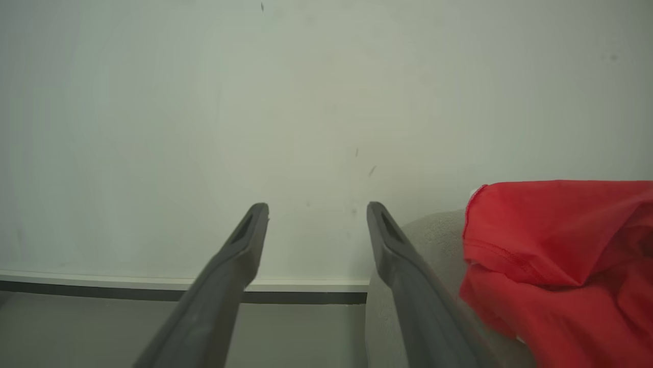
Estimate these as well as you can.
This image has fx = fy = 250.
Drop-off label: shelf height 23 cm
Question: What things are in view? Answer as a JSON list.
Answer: ["wall", "gripper fingers", "cloth", "rounded grey object", "dark strip", "floor"]

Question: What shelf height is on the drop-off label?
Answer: 23 cm

Question: How far is pixel (216, 172) from where the picture was taken?
Answer: ~0.446 metres

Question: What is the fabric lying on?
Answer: The red fabric is lying on a rounded grey object.

Question: Which one is farther, camera-wise: the dark baseboard seen at (102, 293) or pixel (465, 173)?
Answer: The dark baseboard seen at (102, 293)

Question: Looking at this photo, would you say the point seen at (433, 240) is nearer to the camera than the plain wall seen at (305, 101)? (yes/no)
Answer: Yes

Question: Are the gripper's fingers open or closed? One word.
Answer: Open

